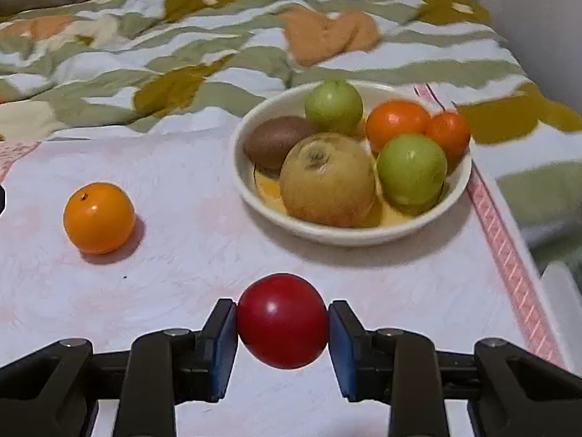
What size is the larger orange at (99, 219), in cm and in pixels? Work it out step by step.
Physical size ≈ 5.8 cm
Opposite edges: (83, 186), (116, 253)
Size in the image = √((116 - 83)² + (253 - 186)²) = 75 px
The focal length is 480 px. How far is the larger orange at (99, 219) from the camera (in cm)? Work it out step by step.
Depth = focal length · physical size / size in the image = 480 · 5.8 / 75 = 37.1 cm
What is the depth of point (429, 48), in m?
0.92
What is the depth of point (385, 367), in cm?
9.8
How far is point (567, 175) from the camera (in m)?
0.53
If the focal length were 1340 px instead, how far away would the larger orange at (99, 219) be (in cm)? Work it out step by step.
Depth = focal length · physical size / size in the image = 1340 · 5.8 / 75 = 103.6 cm
